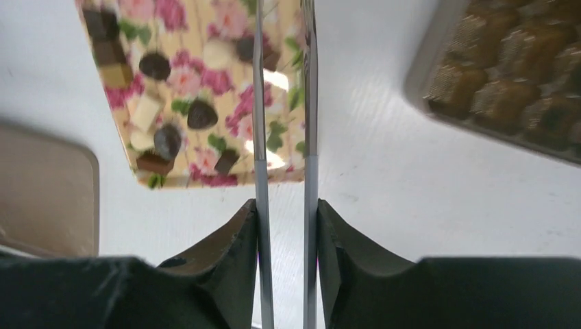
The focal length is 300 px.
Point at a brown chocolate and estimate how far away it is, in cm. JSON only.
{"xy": [152, 164], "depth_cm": 32.3}
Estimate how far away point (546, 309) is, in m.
0.031
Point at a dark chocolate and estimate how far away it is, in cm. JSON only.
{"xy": [166, 137], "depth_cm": 30.7}
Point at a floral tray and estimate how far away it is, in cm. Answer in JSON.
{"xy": [172, 27], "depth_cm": 28.2}
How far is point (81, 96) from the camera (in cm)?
32.6
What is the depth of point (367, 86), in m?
0.286
